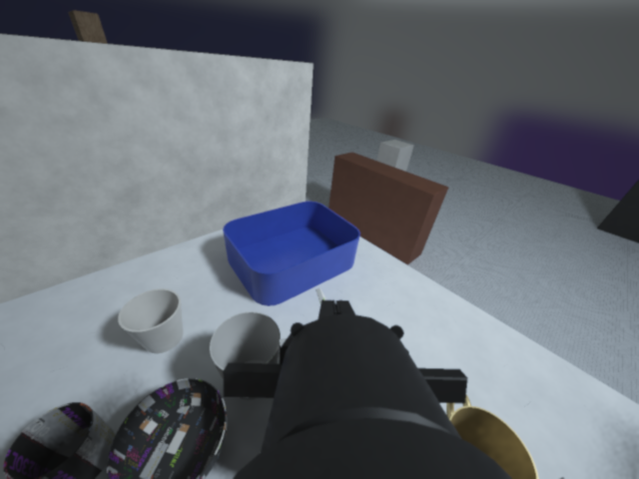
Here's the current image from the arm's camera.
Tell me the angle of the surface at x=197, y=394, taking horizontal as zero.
72°
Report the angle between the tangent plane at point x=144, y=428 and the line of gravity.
22°
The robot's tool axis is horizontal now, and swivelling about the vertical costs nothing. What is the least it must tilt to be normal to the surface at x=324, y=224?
0°
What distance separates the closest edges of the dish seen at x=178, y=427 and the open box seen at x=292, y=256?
0.18 m
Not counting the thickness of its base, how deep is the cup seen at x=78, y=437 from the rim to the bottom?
0.06 m
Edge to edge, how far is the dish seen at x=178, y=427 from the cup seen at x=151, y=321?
0.08 m
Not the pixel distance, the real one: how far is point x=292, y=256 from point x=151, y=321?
0.32 m
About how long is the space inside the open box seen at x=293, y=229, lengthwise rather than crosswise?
0.27 m
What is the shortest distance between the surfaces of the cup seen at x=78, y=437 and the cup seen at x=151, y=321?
0.09 m
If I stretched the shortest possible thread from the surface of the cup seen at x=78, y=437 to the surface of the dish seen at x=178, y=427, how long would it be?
0.02 m
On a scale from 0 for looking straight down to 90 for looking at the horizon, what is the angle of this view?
55°
